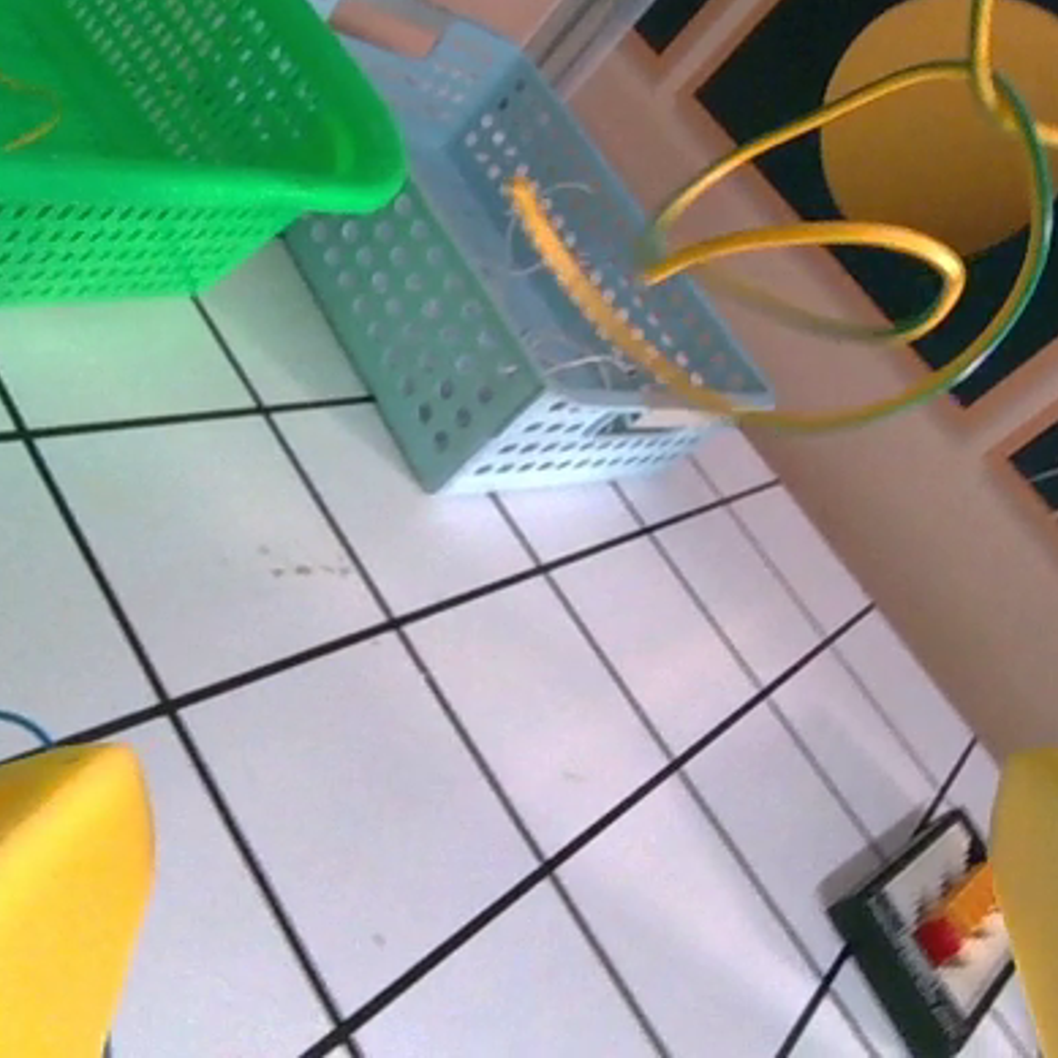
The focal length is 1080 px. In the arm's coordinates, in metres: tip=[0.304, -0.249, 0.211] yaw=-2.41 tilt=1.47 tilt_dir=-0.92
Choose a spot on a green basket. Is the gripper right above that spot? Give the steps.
Green basket: pixel (14, 243)
Going straight down, the gripper lands: below the picture
Error right in the picture ≈ -0.092 m
Error up in the picture ≈ 0.232 m
Picture right, in the arm's axes = (cos(yaw), sin(yaw)) = (cos(-2.41), sin(-2.41)) = (-0.744, -0.668)
Picture up, in the arm's axes = (-sin(yaw), cos(yaw)) = (0.668, -0.744)
Move = error right × picture right + error up × picture up = -0.092 × (-0.744, -0.668) + 0.232 × (0.668, -0.744) = (0.223, -0.111) m
New position = tip + move = (0.304, -0.249) + (0.223, -0.111) = (0.527, -0.360) m
Distance to move = √(0.223² + (-0.111)²) = 0.249 m
Lined up (within 0.02 m)? 0.249 ≥ 0.02, so no
